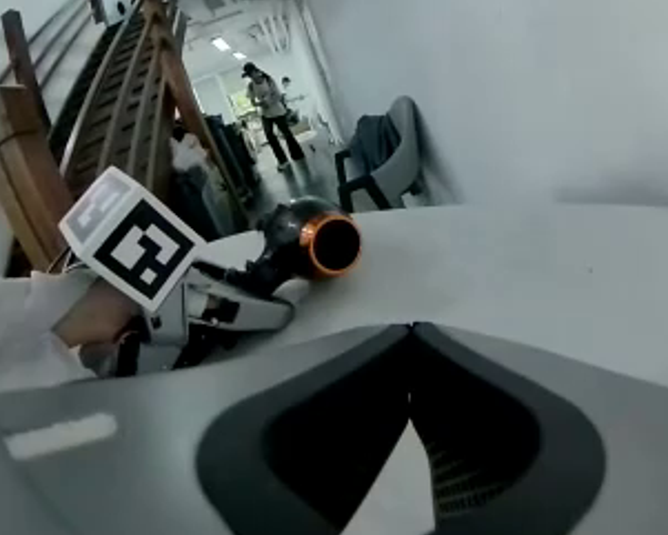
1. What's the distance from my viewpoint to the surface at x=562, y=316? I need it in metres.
0.21 metres
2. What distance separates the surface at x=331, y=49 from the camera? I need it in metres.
2.15 metres
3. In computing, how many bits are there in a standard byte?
Eight bits
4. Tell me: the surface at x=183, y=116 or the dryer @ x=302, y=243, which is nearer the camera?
the dryer @ x=302, y=243
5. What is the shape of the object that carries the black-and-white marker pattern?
The object is shaped like a cube.
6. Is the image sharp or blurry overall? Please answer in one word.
Blurry
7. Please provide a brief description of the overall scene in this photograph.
The photograph shows an indoor space viewed at a tilt from just behind a dark gripper, above a pale table surface. A black object with an orange-rimmed round opening lies on the table near another device bearing a black-and-white marker. In the background there are a chair, a wooden structure with slats, and a person standing farther back in the room.
